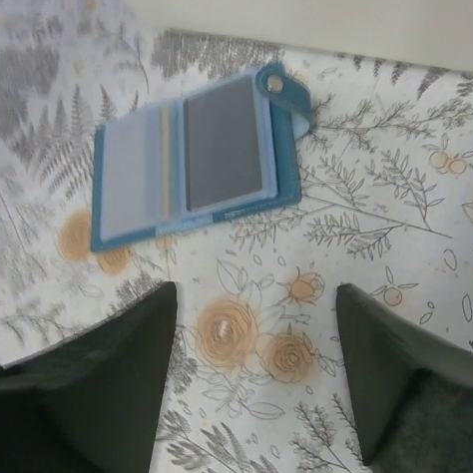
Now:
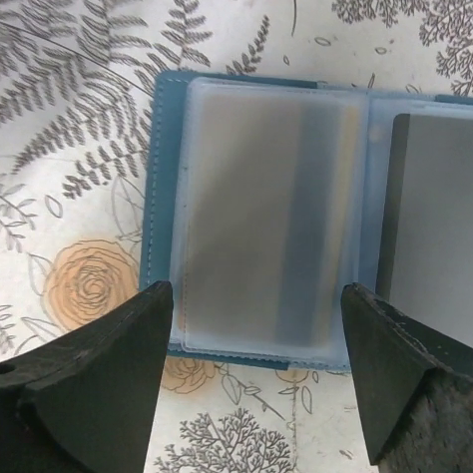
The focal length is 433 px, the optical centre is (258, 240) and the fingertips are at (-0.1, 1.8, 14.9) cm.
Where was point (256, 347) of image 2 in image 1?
[139, 229]
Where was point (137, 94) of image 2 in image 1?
[91, 144]
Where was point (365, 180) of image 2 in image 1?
[176, 134]
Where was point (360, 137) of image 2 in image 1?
[171, 118]
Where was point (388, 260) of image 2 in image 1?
[189, 164]
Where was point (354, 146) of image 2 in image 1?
[168, 123]
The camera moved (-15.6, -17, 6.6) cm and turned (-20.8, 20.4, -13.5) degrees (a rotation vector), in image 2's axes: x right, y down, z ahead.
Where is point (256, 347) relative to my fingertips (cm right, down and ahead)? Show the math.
Same point in image 1: (139, 229)
Lens distortion: small
Corrected for the turn = (139, 229) rotated by (20.8, -20.4, 13.5) degrees = (-48, -17)
Shift in y = -17 - 347 = -364 px
Pixels from centre = -17 - 240 = -257 px
Depth = (focal length × move down - pixels from centre × move ahead) / shift = (433 × (-17) - (-257) × 6.6) / (-364) = (-7361 - (-1696.2)) / (-364) = -5664.8 / (-364) = 15.6 cm
Right of the camera = (x - centre x) × depth / focal length = (256 - 258) × 15.6 / 433 = -0.1 cm
Down from the camera = (y - centre y) × depth / focal length = (347 - 240) × 15.6 / 433 = 3.9 cm
Offset = (right, down, depth) - fingertips = (-0.1, 3.9, 15.6) - (-0.1, 1.8, 14.9) = (0.0, 2.1, 0.7) cm
Between the fingers? maybe
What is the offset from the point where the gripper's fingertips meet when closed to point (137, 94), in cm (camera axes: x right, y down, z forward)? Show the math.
Same point in image 1: (91, 144)
Lens distortion: small
Corrected for the turn = (91, 144) rotated by (20.8, -20.4, 13.5) degrees = (-125, -185)
Shift in y = -185 - 94 = -279 px
Pixels from centre = -185 - 240 = -425 px
Depth = (focal length × move down - pixels from centre × move ahead) / shift = (433 × (-17) - (-425) × 6.6) / (-279) = (-7361 - (-2805)) / (-279) = -4556 / (-279) = 16.3 cm
Right of the camera = (x - centre x) × depth / focal length = (137 - 258) × 16.3 / 433 = -4.6 cm
Down from the camera = (y - centre y) × depth / focal length = (94 - 240) × 16.3 / 433 = -5.5 cm
Offset = (right, down, depth) - fingertips = (-4.6, -5.5, 16.3) - (-0.1, 1.8, 14.9) = (-4.5, -7.3, 1.4) cm
Between the fingers? no
